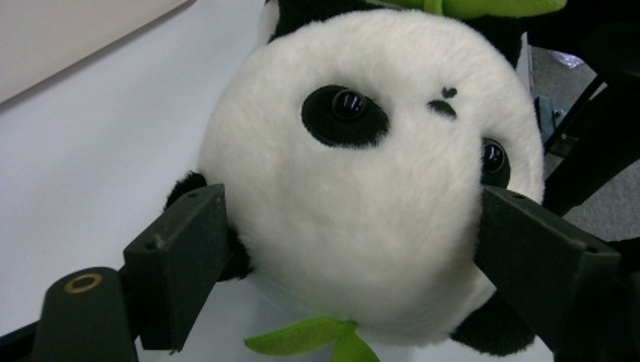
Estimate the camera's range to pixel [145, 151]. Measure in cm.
20.4 cm, roughly.
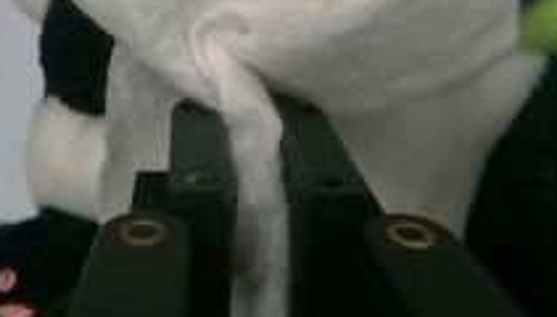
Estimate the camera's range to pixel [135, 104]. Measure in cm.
10.9 cm, roughly.
